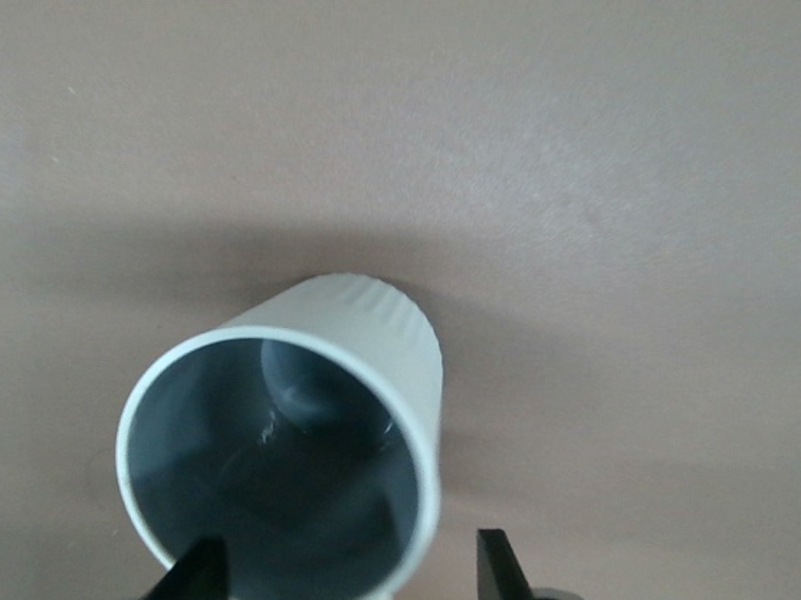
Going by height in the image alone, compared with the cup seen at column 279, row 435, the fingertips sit lower.
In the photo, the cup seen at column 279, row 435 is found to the left of the gripper.
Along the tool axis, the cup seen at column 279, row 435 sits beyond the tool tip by 6.1 centimeters.
